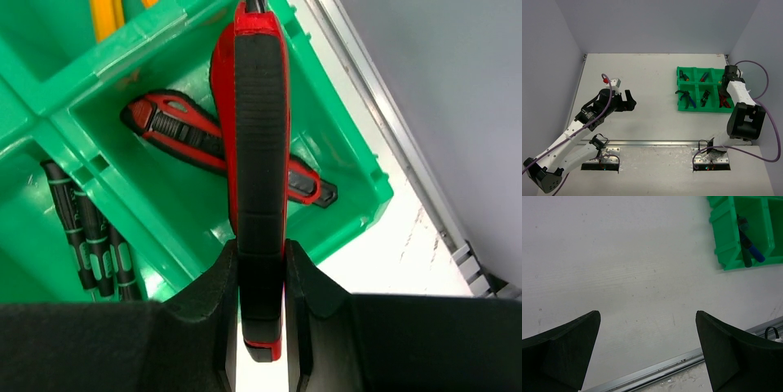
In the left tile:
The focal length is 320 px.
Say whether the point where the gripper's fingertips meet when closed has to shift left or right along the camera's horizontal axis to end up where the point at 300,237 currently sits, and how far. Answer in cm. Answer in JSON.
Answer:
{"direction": "right", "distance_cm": 2.7}

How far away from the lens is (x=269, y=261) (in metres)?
0.116

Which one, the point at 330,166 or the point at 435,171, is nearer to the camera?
the point at 330,166

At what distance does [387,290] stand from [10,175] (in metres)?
0.295

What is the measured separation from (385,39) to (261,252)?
0.200 m

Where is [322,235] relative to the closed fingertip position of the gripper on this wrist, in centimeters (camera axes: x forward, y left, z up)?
(7.5, -4.2, -0.2)

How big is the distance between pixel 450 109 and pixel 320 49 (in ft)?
0.339

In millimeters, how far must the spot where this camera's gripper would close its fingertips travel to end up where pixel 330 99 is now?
82

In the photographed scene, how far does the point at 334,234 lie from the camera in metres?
0.220

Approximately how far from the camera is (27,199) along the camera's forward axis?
0.212 m

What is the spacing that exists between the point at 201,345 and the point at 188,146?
16.1 cm

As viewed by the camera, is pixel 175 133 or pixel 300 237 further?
pixel 300 237

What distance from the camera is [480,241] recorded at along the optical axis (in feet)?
1.020

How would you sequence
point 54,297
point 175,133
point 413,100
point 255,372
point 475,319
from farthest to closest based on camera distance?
point 255,372 → point 413,100 → point 54,297 → point 175,133 → point 475,319

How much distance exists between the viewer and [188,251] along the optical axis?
6.45 inches

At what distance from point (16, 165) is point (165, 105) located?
0.086m

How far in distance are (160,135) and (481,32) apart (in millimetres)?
191

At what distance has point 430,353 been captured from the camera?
0.031 metres

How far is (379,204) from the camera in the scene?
186mm

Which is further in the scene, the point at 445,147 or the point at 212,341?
the point at 445,147

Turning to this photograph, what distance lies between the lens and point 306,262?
0.112m

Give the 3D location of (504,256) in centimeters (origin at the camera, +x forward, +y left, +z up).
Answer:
(29.8, -22.5, -5.5)

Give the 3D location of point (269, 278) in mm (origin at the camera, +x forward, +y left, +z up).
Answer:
(119, -2, -30)

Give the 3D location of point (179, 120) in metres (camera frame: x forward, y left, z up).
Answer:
(0.202, 0.054, 0.049)

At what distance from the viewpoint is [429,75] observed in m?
0.223

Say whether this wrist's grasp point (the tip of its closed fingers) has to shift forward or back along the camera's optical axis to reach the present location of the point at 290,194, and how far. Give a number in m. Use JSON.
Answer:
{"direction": "forward", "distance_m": 0.080}

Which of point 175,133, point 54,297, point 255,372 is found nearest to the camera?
point 175,133
